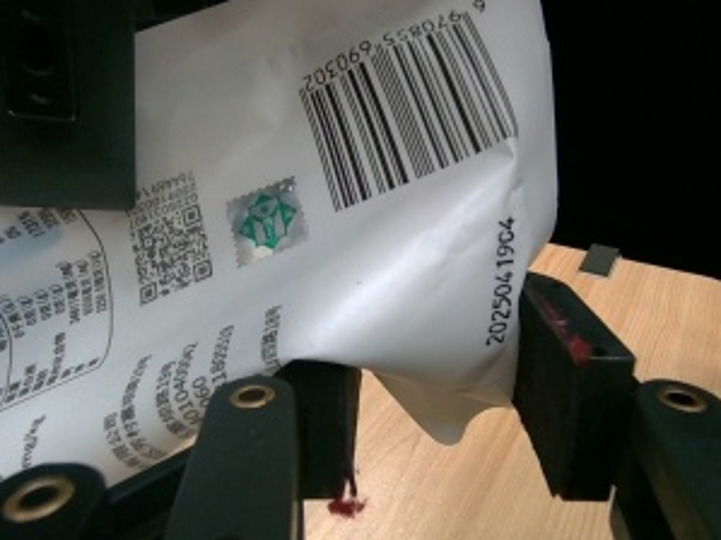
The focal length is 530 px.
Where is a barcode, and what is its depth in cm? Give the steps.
Location: (411, 112)
Edges: (317, 146), (496, 73)
Apparent size = sqrt((496 - 317)^2 + (146 - 73)^2) = 193 px
Physical size ≈ 2.8 cm
Depth = focal length * physical size / apparent size = 530 * 2.8 / 193 = 7.7 cm
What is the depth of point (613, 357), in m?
0.068
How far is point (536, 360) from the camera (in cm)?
8.0
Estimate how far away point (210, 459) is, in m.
0.054
